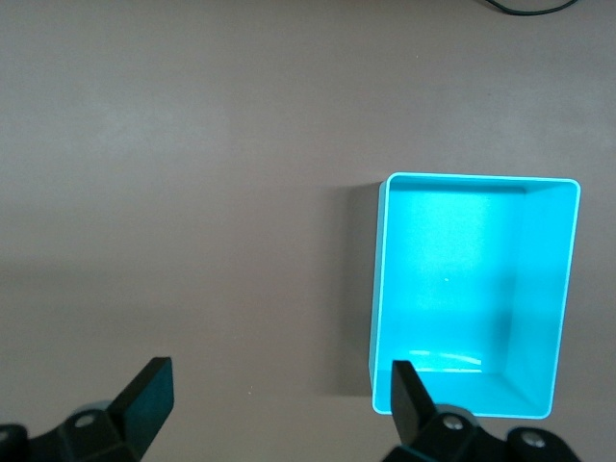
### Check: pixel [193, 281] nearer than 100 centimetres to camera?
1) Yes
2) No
1

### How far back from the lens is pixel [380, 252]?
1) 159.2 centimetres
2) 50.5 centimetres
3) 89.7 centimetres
2

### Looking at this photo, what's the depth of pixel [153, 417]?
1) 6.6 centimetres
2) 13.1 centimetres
2

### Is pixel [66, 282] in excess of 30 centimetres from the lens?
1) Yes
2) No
1

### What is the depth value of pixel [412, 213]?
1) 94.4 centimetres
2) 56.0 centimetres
2

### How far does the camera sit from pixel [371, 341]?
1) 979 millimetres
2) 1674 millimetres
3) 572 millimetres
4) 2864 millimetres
3

